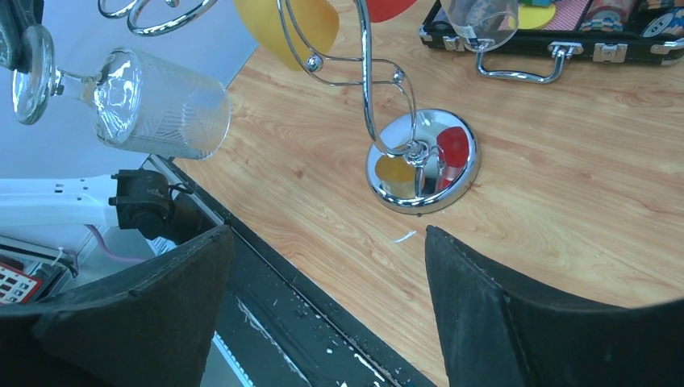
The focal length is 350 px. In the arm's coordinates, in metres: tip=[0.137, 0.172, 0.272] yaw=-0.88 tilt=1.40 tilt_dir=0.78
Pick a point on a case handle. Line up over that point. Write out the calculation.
Case handle: at (561, 48)
Spot straight below the gripper: (452, 317)
Gap right in the picture ≈ 0.170 m
Gap up in the picture ≈ 0.273 m
Picture right, in the arm's axes = (cos(yaw), sin(yaw)) = (cos(-0.88), sin(-0.88)) = (0.637, -0.771)
Picture up, in the arm's axes = (-sin(yaw), cos(yaw)) = (0.771, 0.637)
Move = gap right × picture right + gap up × picture up = 0.170 × (0.637, -0.771) + 0.273 × (0.771, 0.637) = (0.319, 0.043) m
Goal = tip + move = (0.137, 0.172) + (0.319, 0.043) = (0.456, 0.215) m
Distance to move = √(0.319² + 0.043²) = 0.322 m
Already lined up (within 0.02 m)? 0.322 ≥ 0.02, so no
